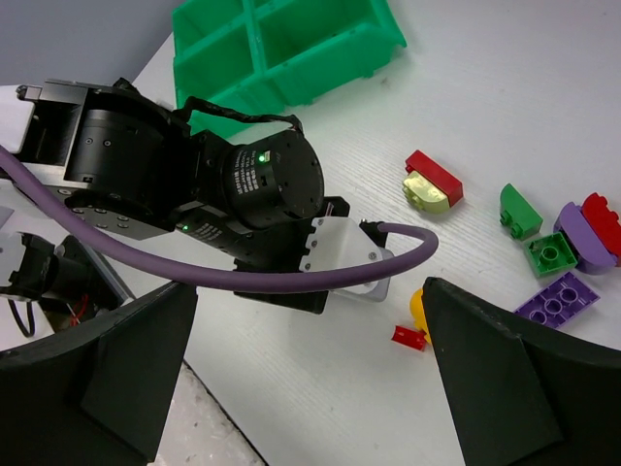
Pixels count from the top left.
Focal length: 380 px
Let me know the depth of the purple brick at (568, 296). Maybe 32.7 cm.
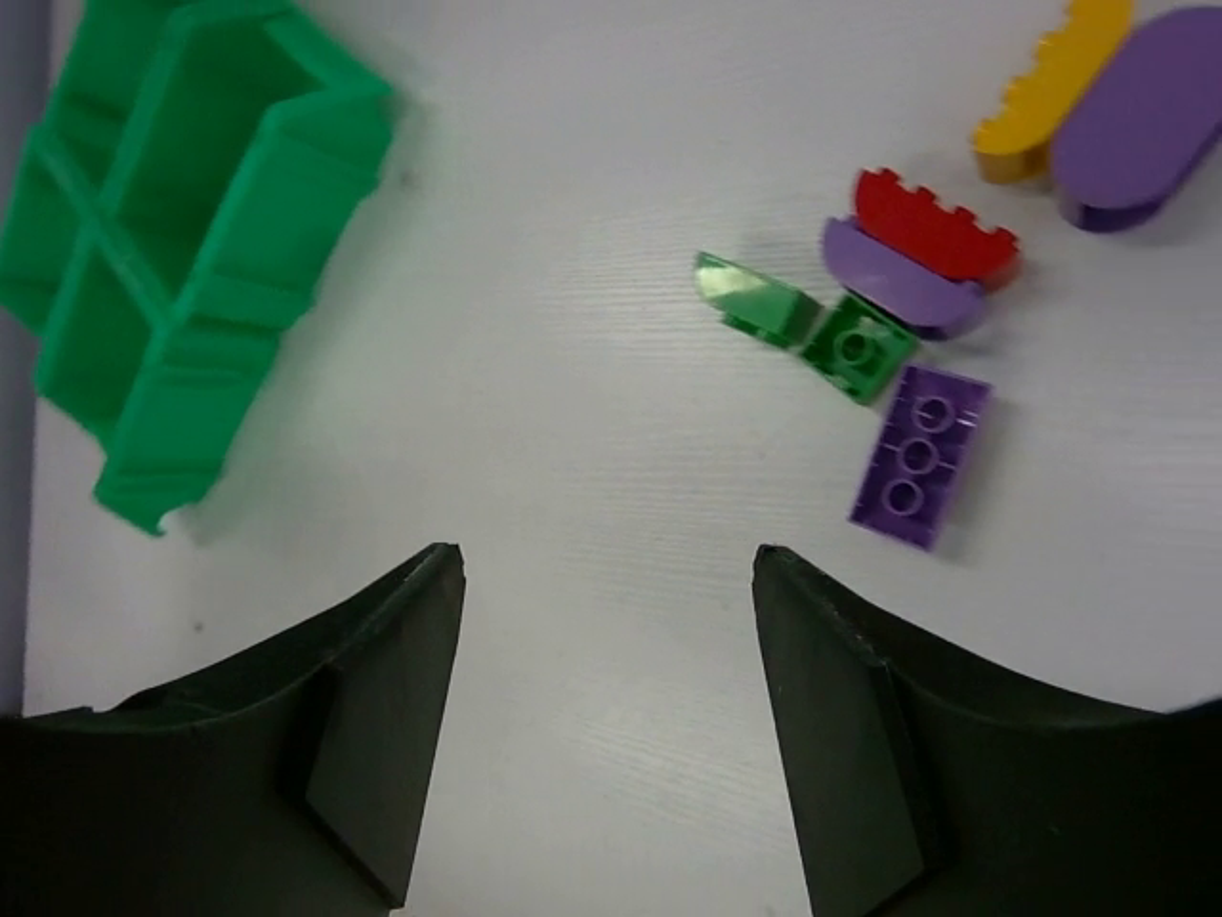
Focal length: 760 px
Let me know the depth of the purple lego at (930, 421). Maybe 27.4 cm.
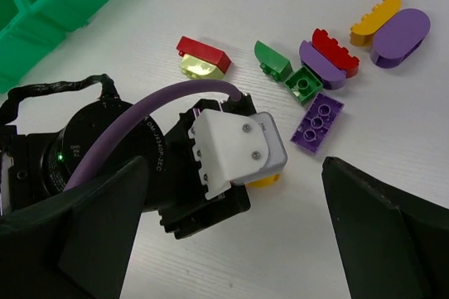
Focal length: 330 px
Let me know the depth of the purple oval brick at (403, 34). Maybe 34.0 cm.
